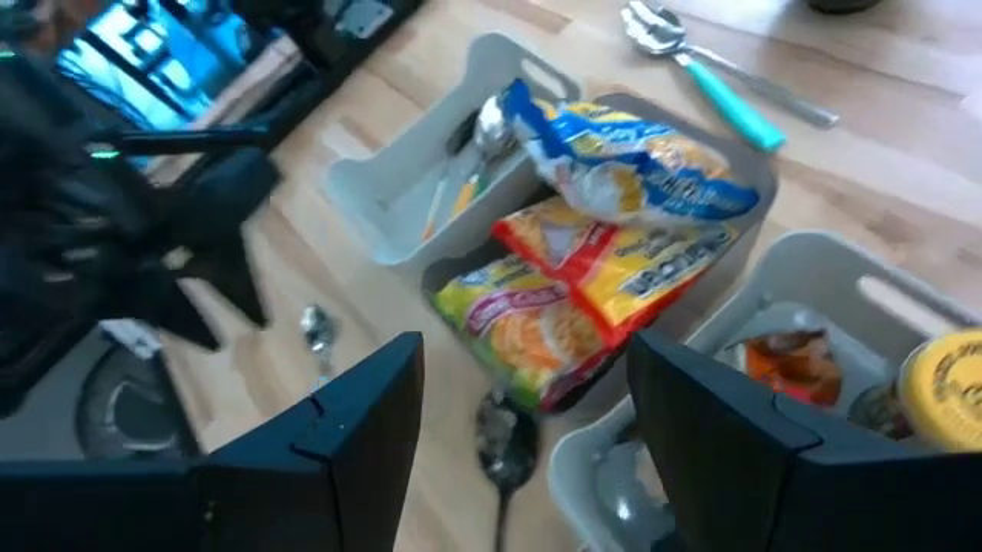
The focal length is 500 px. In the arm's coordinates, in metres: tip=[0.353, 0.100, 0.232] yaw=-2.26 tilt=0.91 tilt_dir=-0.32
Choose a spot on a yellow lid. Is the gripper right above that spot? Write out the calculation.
Yellow lid: at (939, 384)
Spot straight below the gripper: (670, 460)
Offset right in the image ≈ 0.100 m
Offset up in the image ≈ 0.006 m
Image right, in the arm's axes = (cos(yaw), sin(yaw)) = (cos(-2.26), sin(-2.26)) = (-0.636, -0.772)
Image up, in the arm's axes = (-sin(yaw), cos(yaw)) = (0.772, -0.636)
Move = offset right · image right + offset up · image up = 0.100 · (-0.636, -0.772) + 0.006 · (0.772, -0.636) = (-0.059, -0.081) m
Target = tip + move = (0.353, 0.100) + (-0.059, -0.081) = (0.294, 0.019) m
Distance to move = √((-0.059)² + (-0.081)²) = 0.100 m
Lined up (within 0.02 m)? 0.100 ≥ 0.02, so no
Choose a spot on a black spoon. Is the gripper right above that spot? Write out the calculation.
Black spoon: at (507, 423)
Spot straight below the gripper: (670, 460)
Offset right in the image ≈ -0.094 m
Offset up in the image ≈ 0.024 m
Image right, in the arm's axes = (cos(yaw), sin(yaw)) = (cos(-2.26), sin(-2.26)) = (-0.636, -0.772)
Image up, in the arm's axes = (-sin(yaw), cos(yaw)) = (0.772, -0.636)
Move = offset right · image right + offset up · image up = -0.094 · (-0.636, -0.772) + 0.024 · (0.772, -0.636) = (0.078, 0.057) m
Target = tip + move = (0.353, 0.100) + (0.078, 0.057) = (0.431, 0.157) m
Distance to move = √(0.078² + 0.057²) = 0.097 m
Lined up (within 0.02 m)? 0.097 ≥ 0.02, so no
